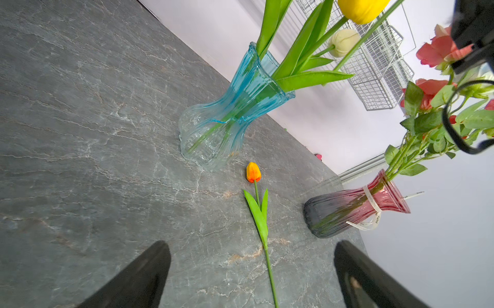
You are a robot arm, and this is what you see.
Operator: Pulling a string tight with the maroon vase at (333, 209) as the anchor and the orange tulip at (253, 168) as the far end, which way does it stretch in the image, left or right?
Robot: left
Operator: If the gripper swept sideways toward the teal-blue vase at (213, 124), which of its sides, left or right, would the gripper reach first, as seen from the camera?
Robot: right
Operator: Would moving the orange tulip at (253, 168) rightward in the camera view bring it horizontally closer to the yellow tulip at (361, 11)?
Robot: yes
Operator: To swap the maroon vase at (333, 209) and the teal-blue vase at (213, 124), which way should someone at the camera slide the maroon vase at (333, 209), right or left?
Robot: left
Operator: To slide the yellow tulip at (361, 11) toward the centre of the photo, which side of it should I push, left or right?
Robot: right
